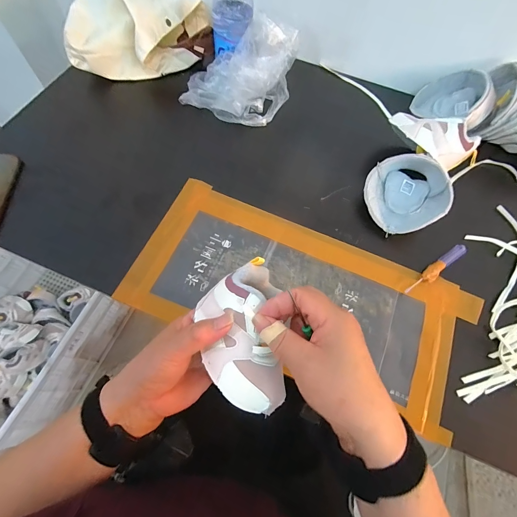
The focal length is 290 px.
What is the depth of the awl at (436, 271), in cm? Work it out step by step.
Edges: (406, 294), (463, 244)
Actual size ≈ 10.8 cm
Size in the image = sqrt((463 - 406)^2 + (294 - 244)^2) = 76 px
Depth = focal length * actual size / size in the image = 290 * 10.8 / 76 = 41.2 cm
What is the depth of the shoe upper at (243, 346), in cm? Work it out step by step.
Edges: (259, 257), (266, 416)
Actual size ≈ 15.2 cm
Size in the image = sqrt((266 - 259)^2 + (416 - 257)^2) = 159 px
Depth = focal length * actual size / size in the image = 290 * 15.2 / 159 = 27.7 cm
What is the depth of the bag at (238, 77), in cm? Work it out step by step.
Edges: (269, 18), (222, 121)
Actual size ≈ 18.7 cm
Size in the image = sqrt((269 - 222)^2 + (121 - 18)^2) = 113 px
Depth = focal length * actual size / size in the image = 290 * 18.7 / 113 = 48.0 cm
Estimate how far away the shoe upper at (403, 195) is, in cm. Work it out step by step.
Edges: (363, 195), (453, 195)
Actual size ≈ 13.6 cm
Size in the image = 453 - 363 = 90 px
Depth = focal length * actual size / size in the image = 290 * 13.6 / 90 = 43.8 cm
